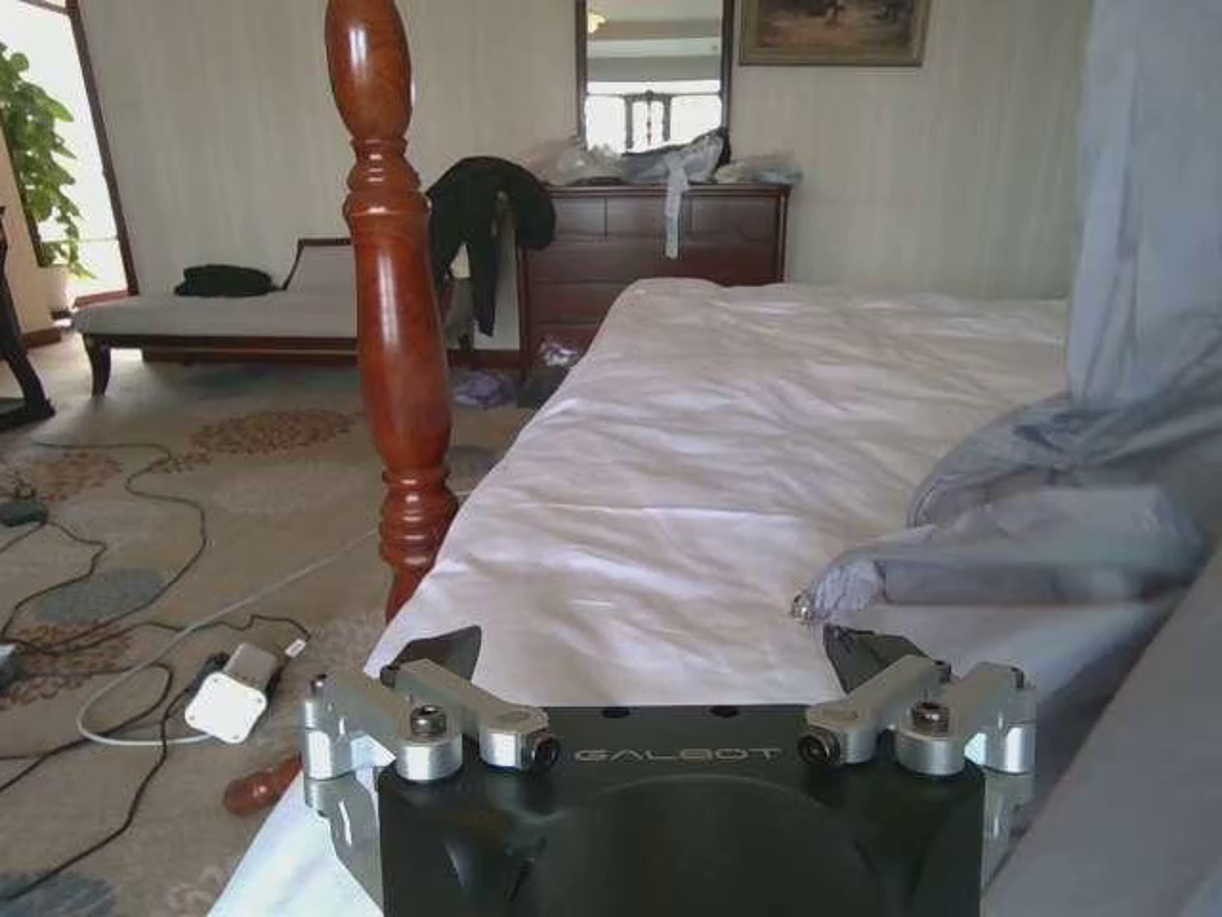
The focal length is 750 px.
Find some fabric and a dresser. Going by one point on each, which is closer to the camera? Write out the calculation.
Fabric: pixel (736, 434), depth ≈ 70.5 cm
Dresser: pixel (608, 247), depth ≈ 326.3 cm
Depths: 70.5 < 326.3
Closer to the camera: fabric
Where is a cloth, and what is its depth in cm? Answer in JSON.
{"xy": [468, 195], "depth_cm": 292.1}
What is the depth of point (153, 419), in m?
3.04
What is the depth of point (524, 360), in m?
3.47
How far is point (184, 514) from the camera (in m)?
2.11
